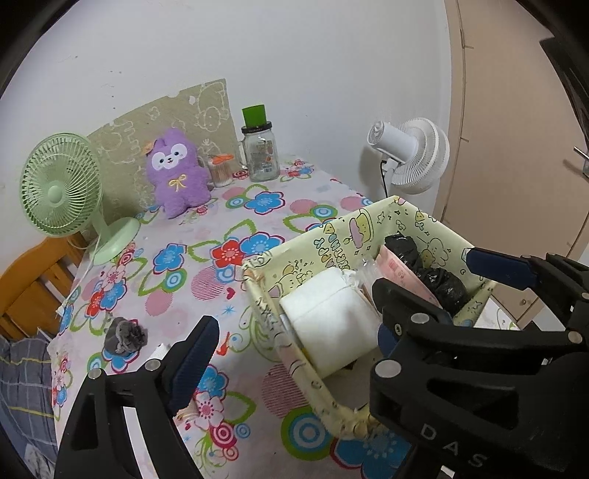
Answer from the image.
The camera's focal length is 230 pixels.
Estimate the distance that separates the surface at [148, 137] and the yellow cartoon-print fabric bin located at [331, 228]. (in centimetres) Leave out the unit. 54.9
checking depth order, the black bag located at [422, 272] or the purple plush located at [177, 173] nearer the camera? black bag
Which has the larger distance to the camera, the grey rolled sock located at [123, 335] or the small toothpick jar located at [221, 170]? small toothpick jar
